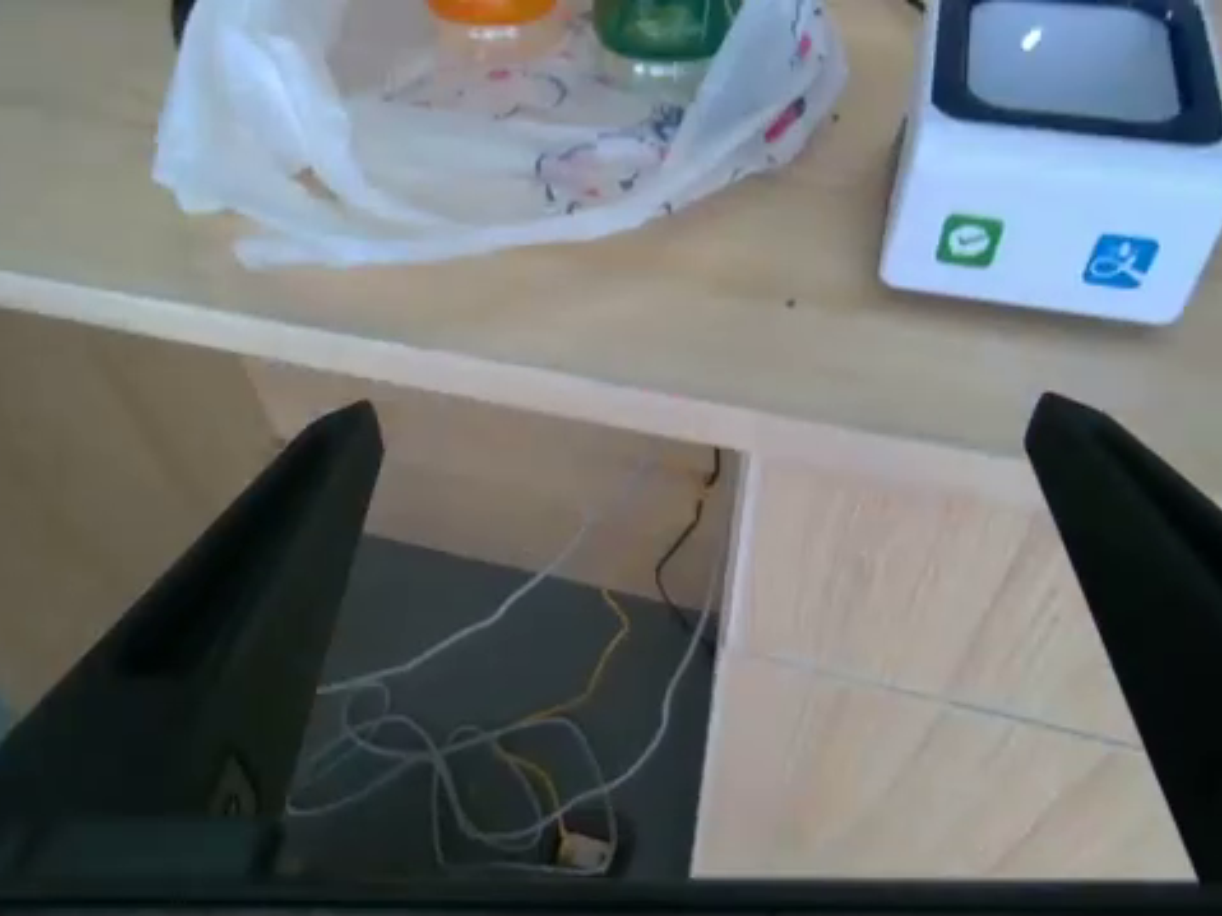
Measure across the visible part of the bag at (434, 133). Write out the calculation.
Physical size ≈ 24.4 cm
Endpoints: (159, 133), (809, 133)
Apparent size = 809 - 159 = 650 px
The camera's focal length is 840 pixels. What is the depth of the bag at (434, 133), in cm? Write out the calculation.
Depth = focal length · physical size / apparent size = 840 · 24.4 / 650 = 31.5 cm
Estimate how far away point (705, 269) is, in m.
0.301
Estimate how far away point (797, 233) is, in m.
0.311
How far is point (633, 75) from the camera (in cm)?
38.1
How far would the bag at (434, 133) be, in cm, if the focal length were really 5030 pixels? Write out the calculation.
Depth = focal length · physical size / apparent size = 5030 · 24.4 / 650 = 188.8 cm
